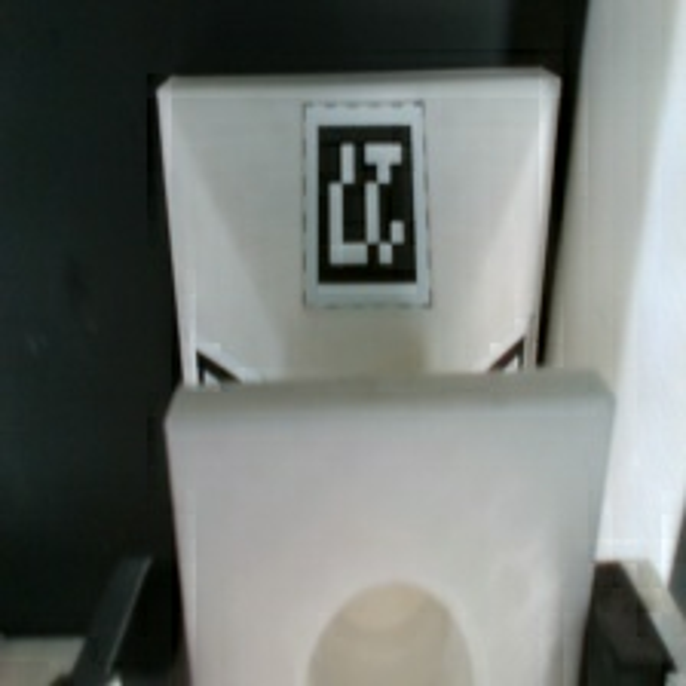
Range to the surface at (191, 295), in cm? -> roughly 11.0 cm
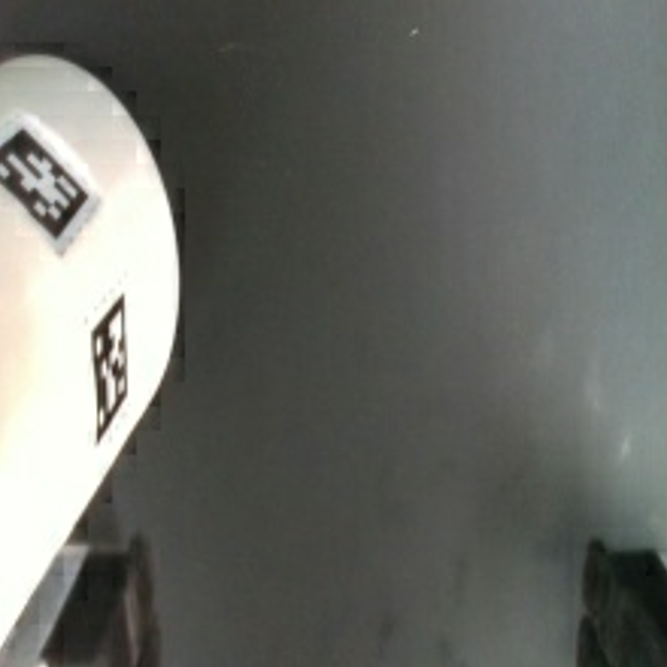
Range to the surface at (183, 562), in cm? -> roughly 22.0 cm
